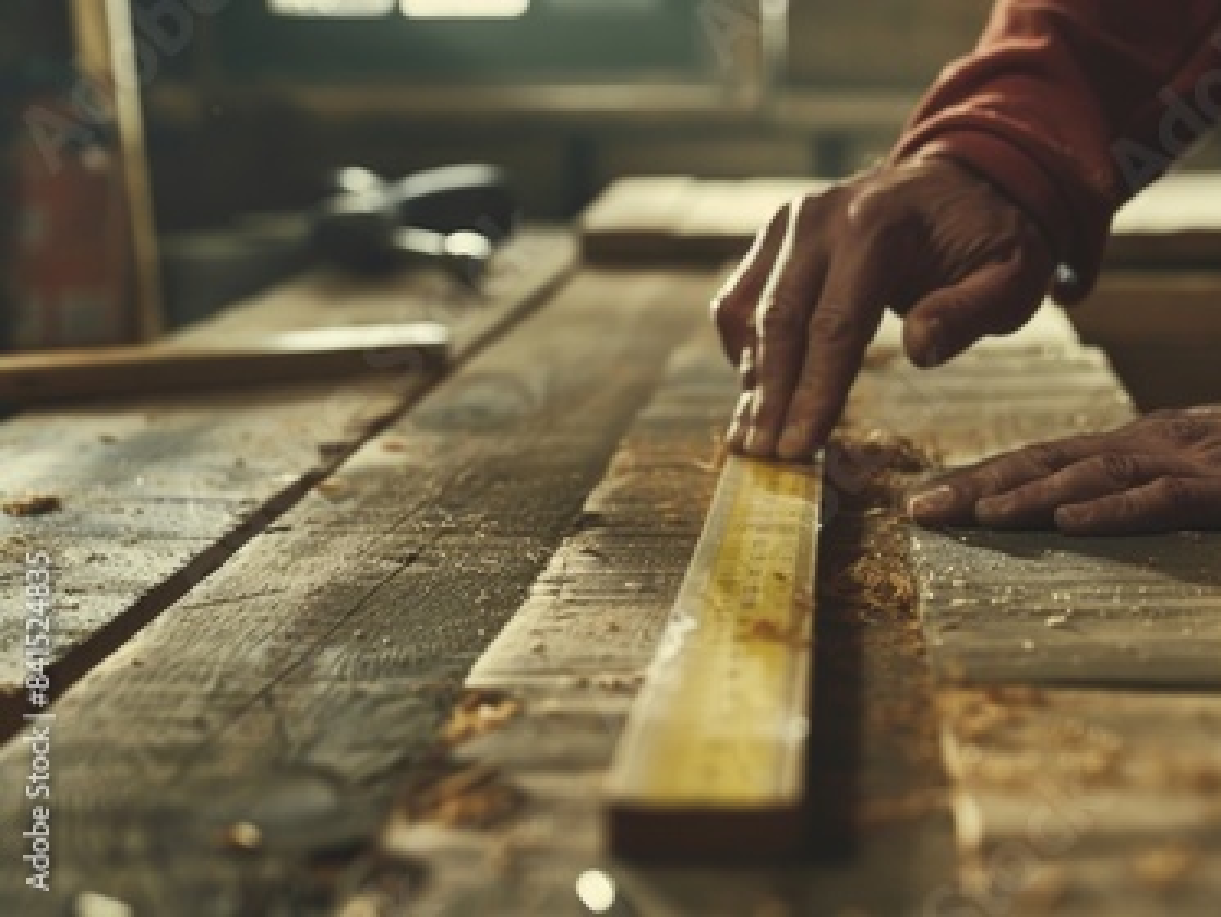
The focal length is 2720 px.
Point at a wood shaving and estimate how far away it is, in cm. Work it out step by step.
Pixel: (463, 797)
Edges: (400, 807), (522, 794)
Span in pixels = sqrt((522 - 400)**2 + (807 - 794)**2) = 123 px
True span ~ 3.8 cm
Distance from the camera = focal length * true span / span in pixels = 2720 * 3.8 / 123 = 84.0 cm
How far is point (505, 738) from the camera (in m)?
0.887
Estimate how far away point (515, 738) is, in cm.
88.6
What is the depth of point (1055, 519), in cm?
106.5
